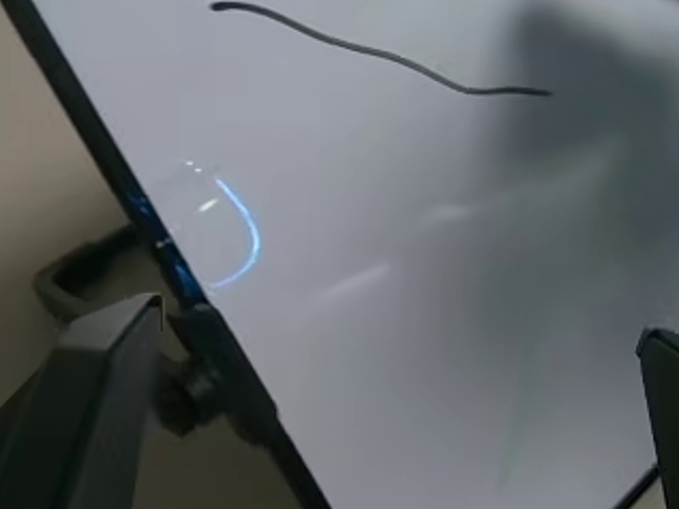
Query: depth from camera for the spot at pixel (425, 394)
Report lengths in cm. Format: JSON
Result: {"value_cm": 21}
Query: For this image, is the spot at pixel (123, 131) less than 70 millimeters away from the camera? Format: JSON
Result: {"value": false}
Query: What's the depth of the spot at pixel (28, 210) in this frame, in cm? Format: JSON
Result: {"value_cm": 29}
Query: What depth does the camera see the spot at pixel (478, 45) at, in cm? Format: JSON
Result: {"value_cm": 22}
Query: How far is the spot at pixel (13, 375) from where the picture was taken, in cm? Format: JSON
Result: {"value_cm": 26}
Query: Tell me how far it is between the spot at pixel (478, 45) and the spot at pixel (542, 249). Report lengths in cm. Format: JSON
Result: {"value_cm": 6}
